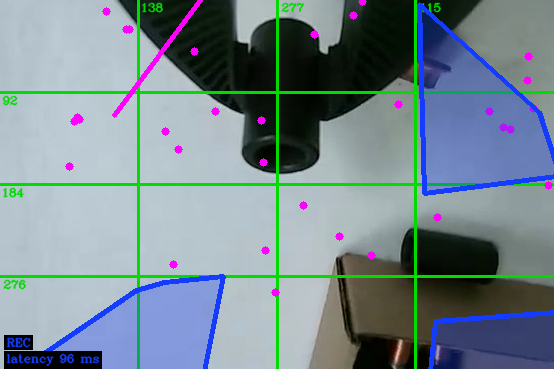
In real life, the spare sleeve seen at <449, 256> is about 37 millimeters long.
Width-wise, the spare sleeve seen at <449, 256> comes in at 18 millimeters.
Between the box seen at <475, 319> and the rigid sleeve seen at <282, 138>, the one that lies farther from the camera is the box.
